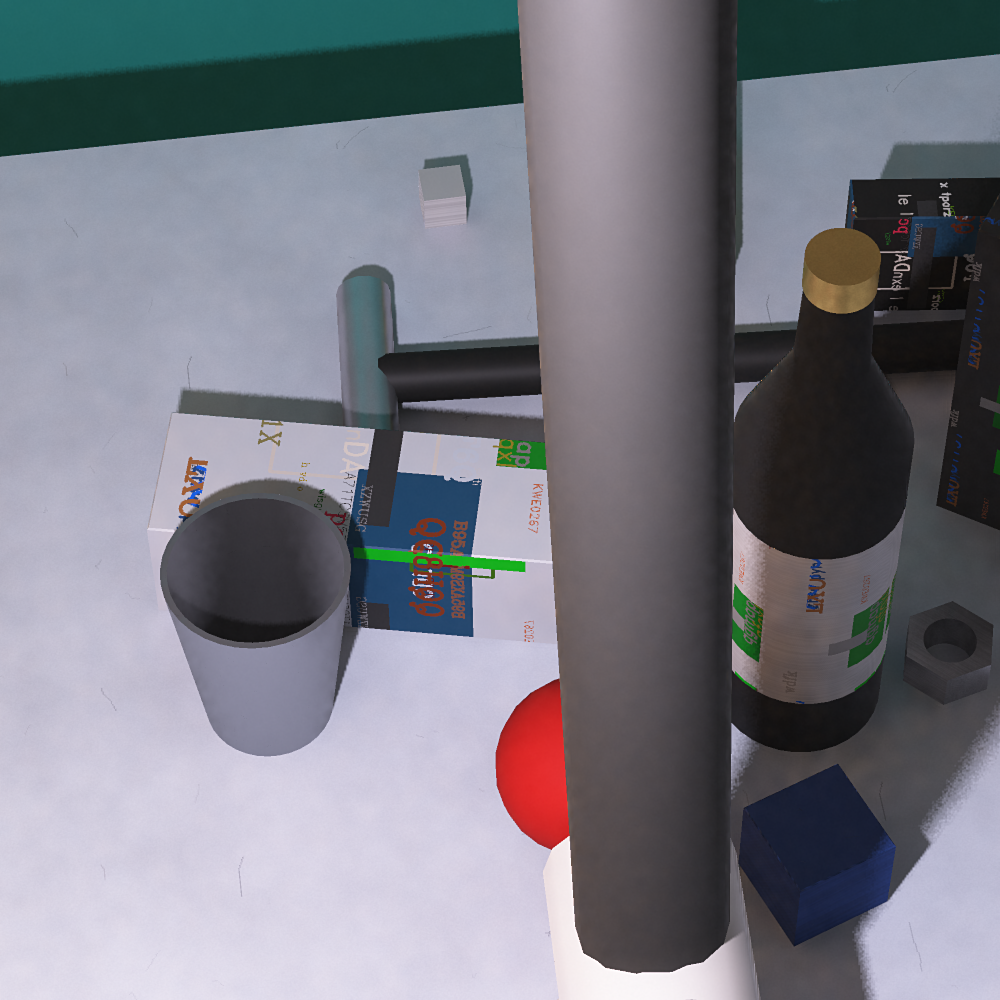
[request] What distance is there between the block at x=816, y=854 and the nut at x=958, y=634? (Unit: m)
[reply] 0.16
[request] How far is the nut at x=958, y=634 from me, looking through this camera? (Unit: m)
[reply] 1.64
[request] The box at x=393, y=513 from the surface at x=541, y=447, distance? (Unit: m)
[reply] 0.08
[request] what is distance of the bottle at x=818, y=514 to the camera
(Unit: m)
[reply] 1.46
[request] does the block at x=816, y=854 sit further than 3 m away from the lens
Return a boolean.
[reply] False
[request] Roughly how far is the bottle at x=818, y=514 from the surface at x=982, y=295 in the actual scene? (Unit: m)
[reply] 0.16
